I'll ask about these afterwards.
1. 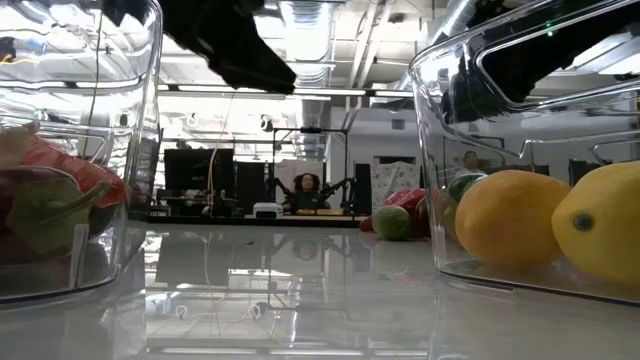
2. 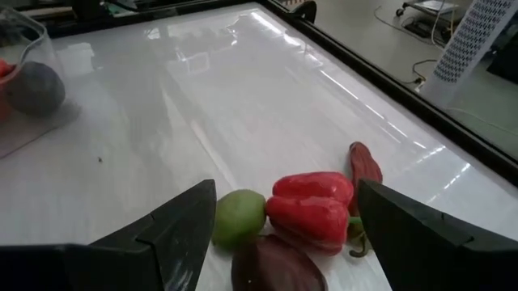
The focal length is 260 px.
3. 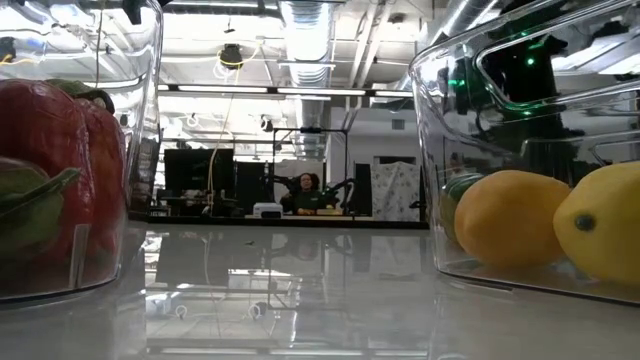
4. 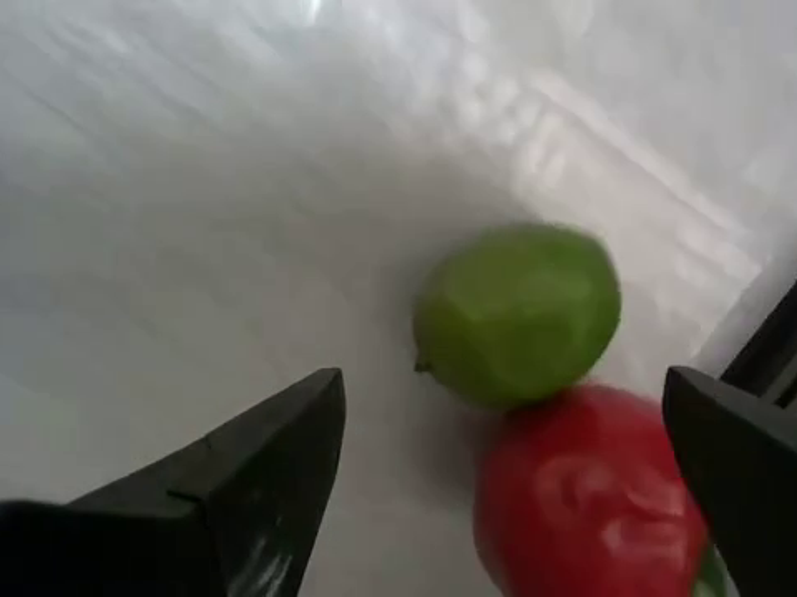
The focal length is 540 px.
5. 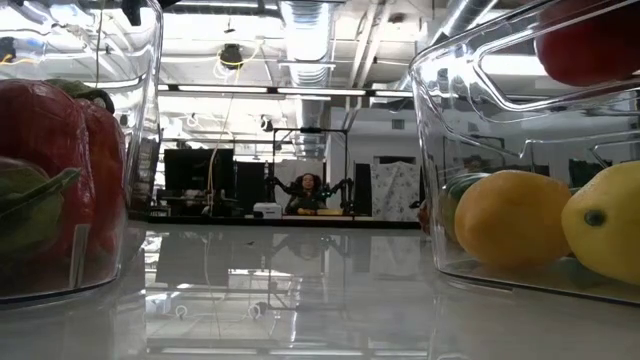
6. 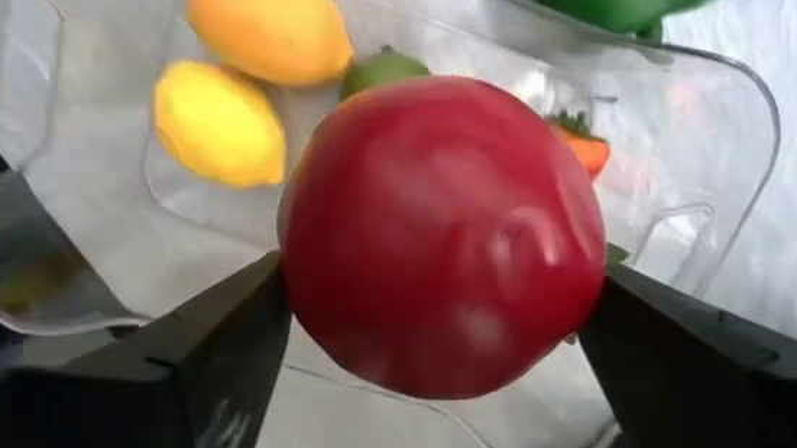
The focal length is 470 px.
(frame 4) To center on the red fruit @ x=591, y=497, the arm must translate right.
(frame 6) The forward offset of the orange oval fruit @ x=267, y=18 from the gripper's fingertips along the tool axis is 10.8cm.
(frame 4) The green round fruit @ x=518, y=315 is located 2.6cm from the end effector's fingertips.
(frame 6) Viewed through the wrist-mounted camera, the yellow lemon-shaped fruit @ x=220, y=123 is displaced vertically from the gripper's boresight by 1.2cm up.
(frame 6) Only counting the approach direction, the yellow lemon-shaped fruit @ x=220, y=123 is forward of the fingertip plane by 11.1cm.
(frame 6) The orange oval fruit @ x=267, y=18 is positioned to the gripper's left.
